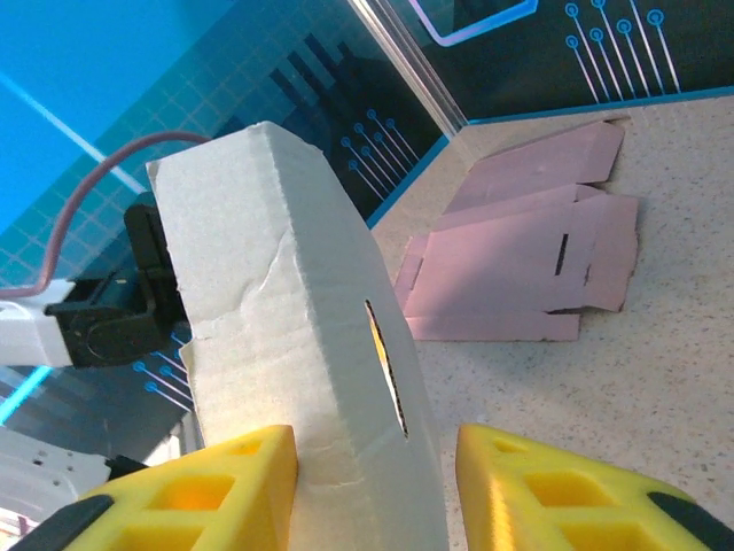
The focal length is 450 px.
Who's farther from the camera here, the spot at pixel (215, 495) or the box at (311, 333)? The box at (311, 333) is the farther one.
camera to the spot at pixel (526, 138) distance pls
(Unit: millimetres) 671 millimetres or so.
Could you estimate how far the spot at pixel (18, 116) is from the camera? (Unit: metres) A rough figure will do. Close to 0.62 metres.
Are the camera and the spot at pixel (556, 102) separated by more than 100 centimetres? No
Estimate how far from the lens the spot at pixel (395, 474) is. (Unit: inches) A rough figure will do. That's 4 inches.
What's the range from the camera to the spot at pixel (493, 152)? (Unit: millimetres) The camera is 708 millimetres from the spot at pixel (493, 152).
